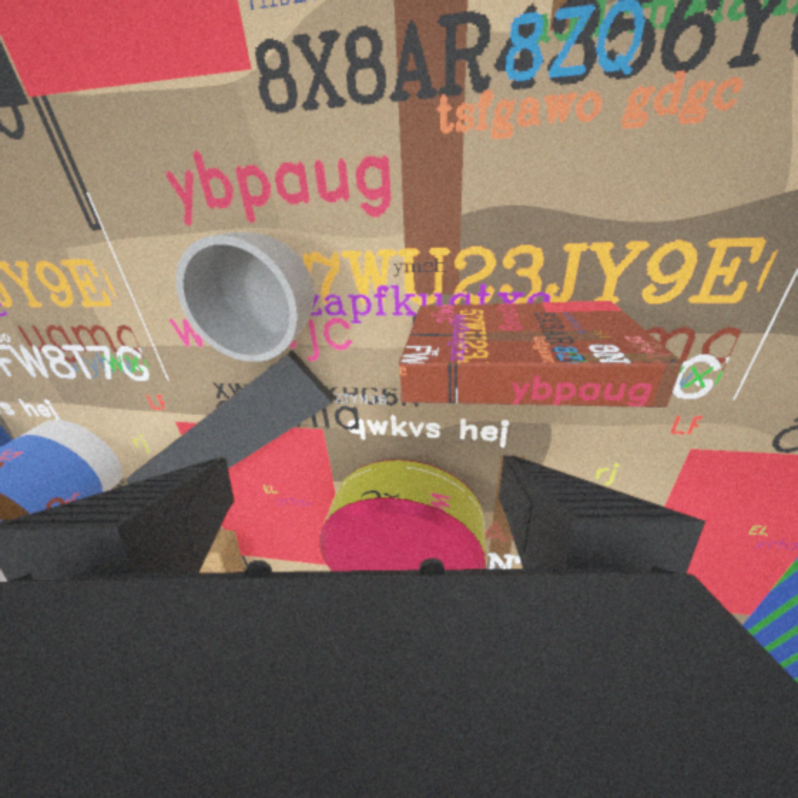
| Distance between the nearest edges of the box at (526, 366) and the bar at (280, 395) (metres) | 0.053 m |
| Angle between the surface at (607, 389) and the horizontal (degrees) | 0° |
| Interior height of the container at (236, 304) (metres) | 0.021 m |
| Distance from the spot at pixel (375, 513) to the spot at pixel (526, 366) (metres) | 0.100 m |
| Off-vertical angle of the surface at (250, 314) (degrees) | 89° |
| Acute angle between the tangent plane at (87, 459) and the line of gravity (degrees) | 1° |
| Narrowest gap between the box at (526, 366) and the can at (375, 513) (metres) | 0.065 m |
